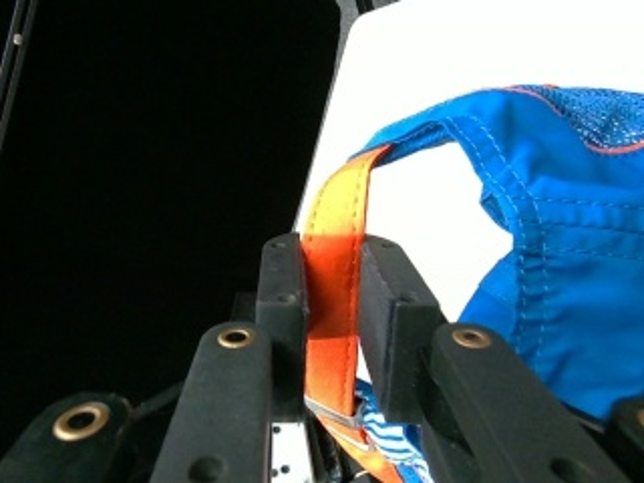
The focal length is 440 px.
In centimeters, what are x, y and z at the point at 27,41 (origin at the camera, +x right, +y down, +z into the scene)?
(-67.9, -46.2, 95.3)

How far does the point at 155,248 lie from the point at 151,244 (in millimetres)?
17

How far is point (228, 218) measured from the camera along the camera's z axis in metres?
1.356

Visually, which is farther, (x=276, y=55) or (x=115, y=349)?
(x=276, y=55)

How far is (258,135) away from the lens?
1369 mm

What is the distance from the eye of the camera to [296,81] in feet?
4.672

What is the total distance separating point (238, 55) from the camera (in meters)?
1.281

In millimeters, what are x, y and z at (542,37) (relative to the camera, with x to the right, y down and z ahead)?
(206, -192, 424)

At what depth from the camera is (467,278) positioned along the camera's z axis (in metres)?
0.436

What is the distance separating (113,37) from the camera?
106.7 centimetres

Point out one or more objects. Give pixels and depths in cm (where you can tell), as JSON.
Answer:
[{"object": "orange strap", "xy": [333, 262], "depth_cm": 11.2}, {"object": "blue fabric", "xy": [598, 272]}]

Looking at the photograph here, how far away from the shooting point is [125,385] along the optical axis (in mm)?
1249

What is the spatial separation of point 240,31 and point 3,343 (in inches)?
41.77

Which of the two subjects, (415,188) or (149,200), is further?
(149,200)

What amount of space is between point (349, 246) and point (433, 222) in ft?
1.258

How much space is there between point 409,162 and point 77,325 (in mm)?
1027

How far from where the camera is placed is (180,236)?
4.161ft
